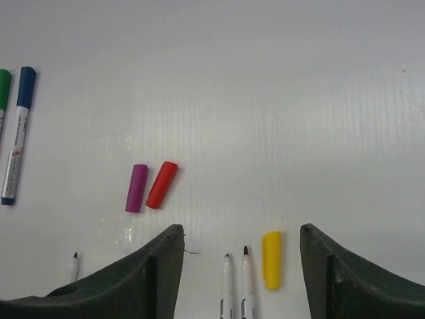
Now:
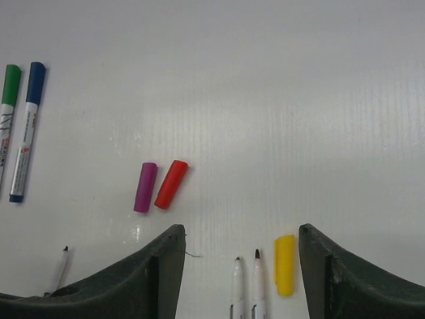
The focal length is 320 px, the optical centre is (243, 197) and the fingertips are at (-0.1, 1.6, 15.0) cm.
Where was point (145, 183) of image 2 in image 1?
[136, 185]
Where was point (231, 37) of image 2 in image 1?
[219, 42]
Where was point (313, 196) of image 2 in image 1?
[298, 194]
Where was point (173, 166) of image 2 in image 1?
[163, 168]
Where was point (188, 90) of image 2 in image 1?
[177, 94]
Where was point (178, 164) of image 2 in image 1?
[168, 165]
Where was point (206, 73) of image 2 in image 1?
[194, 77]
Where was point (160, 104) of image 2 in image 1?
[150, 107]
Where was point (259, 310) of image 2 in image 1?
[249, 304]
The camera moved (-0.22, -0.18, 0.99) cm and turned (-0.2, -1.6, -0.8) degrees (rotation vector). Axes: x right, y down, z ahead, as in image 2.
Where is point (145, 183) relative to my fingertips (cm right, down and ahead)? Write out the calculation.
In image 1: (136, 185)
Lens distortion: small
With the camera's turn undone = (136, 185) rotated by (0.2, 1.6, 0.8) degrees = (146, 183)
Disparity in x = 146 - 145 = 1 px, too small to triangulate
Estimated depth: about 26.1 cm
Right of the camera = (x - centre x) * depth / focal length = (145 - 243) * 26.1 / 320 = -8.0 cm
Down from the camera = (y - centre y) * depth / focal length = (183 - 197) * 26.1 / 320 = -1.1 cm
Offset = (right, down, depth) - fingertips = (-8.0, -1.1, 26.1) - (-0.1, 1.6, 15.0) = (-7.9, -2.7, 11.1) cm
Between the fingers? no
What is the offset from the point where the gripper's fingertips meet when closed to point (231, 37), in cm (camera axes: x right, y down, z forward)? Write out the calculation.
In image 1: (219, 42)
Lens distortion: small
With the camera's turn undone = (219, 42) rotated by (0.2, 1.6, 0.8) degrees = (230, 41)
Disparity in y = 41 - 37 = 4 px, too small to triangulate
Estimated depth: about 26.1 cm
Right of the camera: about -1.0 cm
Down from the camera: about -13.2 cm
Offset = (right, down, depth) - fingertips = (-1.0, -13.2, 26.1) - (-0.1, 1.6, 15.0) = (-0.9, -14.8, 11.1) cm
Between the fingers? no
